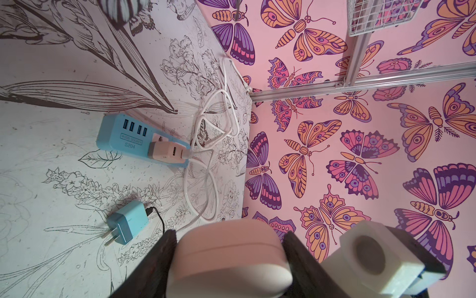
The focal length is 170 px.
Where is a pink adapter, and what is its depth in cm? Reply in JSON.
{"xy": [167, 152], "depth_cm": 25.9}
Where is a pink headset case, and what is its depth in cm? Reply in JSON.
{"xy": [229, 255], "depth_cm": 7.5}
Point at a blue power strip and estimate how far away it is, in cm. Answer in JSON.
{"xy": [120, 134], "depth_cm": 22.9}
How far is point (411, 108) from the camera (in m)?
0.567
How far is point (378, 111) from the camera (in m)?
0.610
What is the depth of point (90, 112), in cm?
22.4
